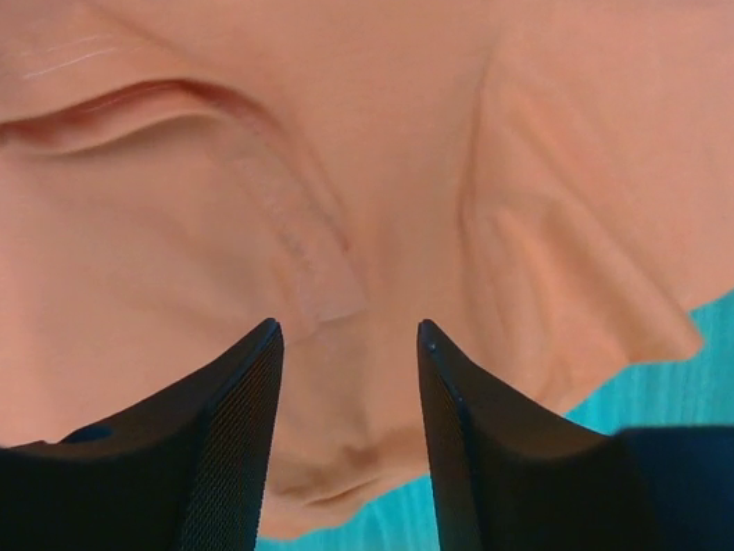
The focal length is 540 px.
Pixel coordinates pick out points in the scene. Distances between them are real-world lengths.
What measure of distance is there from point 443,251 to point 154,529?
14.5 centimetres

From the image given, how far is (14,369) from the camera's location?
0.635 ft

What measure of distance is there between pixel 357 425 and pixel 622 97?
0.154 metres

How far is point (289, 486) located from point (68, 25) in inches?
7.15

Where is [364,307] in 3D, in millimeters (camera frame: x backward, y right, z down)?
(-199, -1, 12)

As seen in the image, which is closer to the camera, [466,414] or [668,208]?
[466,414]

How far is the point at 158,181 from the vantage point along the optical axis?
0.175 metres

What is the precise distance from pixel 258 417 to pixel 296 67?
107mm

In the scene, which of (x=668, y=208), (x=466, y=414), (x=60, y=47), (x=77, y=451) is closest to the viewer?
(x=77, y=451)

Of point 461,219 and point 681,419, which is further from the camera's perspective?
point 681,419

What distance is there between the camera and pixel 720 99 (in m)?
0.185

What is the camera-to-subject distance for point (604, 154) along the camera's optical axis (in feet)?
0.615

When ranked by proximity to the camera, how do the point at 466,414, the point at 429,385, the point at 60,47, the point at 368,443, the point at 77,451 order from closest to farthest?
1. the point at 77,451
2. the point at 466,414
3. the point at 429,385
4. the point at 60,47
5. the point at 368,443

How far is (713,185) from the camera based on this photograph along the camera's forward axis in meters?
0.196

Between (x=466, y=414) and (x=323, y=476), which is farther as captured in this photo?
(x=323, y=476)

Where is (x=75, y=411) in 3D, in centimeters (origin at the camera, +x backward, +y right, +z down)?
(-20.2, -10.8, 5.0)

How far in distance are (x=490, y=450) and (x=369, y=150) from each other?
13.1 cm

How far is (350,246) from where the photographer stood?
0.190 m

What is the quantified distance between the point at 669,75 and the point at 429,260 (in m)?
0.102

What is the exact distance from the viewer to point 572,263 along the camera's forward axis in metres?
0.201

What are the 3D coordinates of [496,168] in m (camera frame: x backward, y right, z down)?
(-0.185, 0.044, -0.037)

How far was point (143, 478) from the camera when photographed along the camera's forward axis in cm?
6.2

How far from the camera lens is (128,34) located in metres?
0.160
